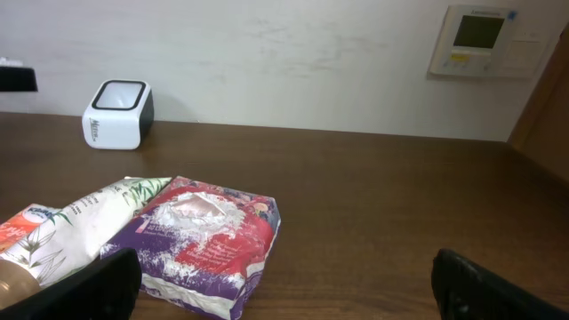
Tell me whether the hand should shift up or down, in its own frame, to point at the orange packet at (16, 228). Down.
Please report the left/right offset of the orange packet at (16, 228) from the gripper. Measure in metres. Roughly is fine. Left 0.27 metres.
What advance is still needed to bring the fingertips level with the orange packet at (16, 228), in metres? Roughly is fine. 0.16 metres.
